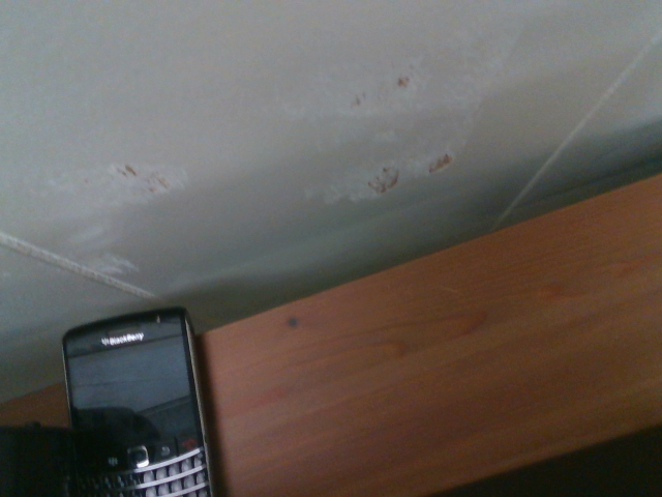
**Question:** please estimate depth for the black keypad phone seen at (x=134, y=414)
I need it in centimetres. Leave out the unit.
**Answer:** 27.3

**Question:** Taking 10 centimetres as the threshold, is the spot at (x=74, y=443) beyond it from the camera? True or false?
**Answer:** True

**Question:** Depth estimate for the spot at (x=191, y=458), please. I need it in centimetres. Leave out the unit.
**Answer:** 27.0

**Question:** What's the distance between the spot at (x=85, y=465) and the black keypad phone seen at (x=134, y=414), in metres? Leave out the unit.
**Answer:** 0.028

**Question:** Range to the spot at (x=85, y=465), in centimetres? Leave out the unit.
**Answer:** 26.8

